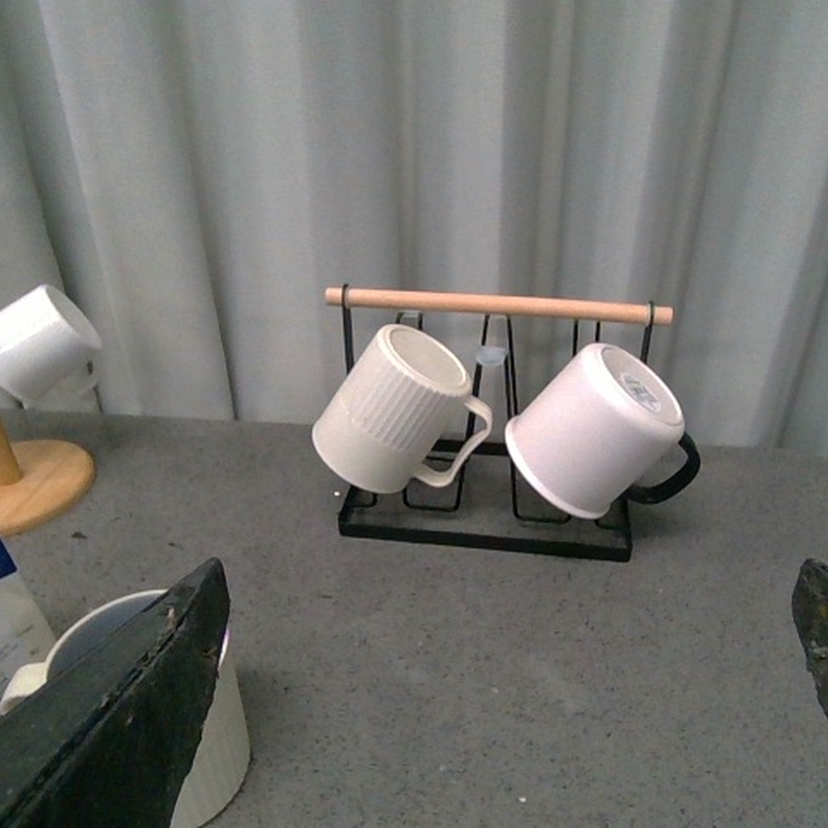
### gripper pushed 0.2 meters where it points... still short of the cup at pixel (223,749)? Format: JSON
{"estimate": false}

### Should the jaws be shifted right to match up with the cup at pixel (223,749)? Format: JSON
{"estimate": false}

